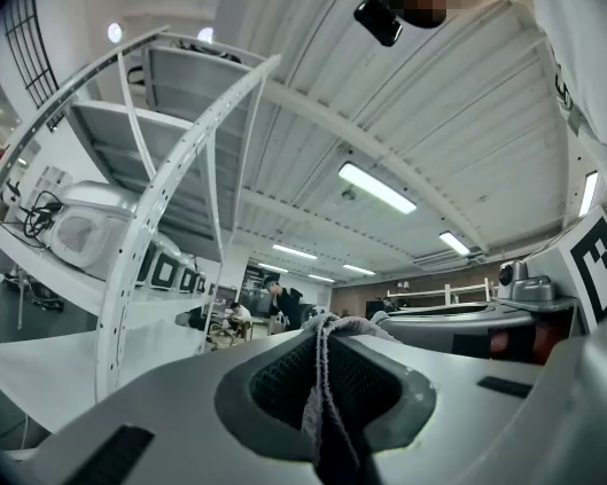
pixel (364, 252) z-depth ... 4.6 metres.
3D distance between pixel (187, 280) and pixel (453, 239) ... 3.7 metres.
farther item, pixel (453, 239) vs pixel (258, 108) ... Pixel (453, 239).
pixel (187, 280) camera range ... 1.1 metres.
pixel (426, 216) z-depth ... 2.6 metres.
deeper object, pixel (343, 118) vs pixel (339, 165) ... Pixel (339, 165).
